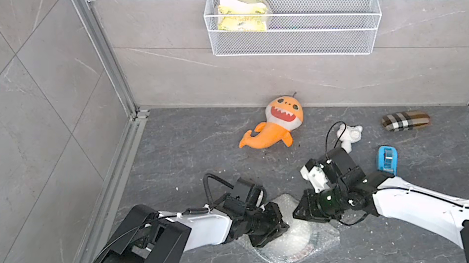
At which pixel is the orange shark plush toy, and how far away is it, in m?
(284, 114), 1.095 m
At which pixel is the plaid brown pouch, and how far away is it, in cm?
(401, 120), 114.4 cm
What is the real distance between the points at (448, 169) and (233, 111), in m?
0.706
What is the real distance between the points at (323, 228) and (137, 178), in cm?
56.7
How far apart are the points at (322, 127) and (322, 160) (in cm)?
45.3
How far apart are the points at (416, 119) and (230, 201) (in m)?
0.679
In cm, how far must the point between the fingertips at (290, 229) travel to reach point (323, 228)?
8.6
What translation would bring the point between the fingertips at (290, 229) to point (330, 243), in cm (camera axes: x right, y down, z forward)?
10.1, 2.7, -2.6
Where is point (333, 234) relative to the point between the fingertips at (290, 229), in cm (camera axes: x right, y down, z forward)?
11.1, 1.4, 0.4
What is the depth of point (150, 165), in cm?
107.9
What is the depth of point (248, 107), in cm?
123.4
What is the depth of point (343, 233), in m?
0.943
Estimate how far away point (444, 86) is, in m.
1.204
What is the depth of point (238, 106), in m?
1.244
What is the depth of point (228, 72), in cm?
116.4
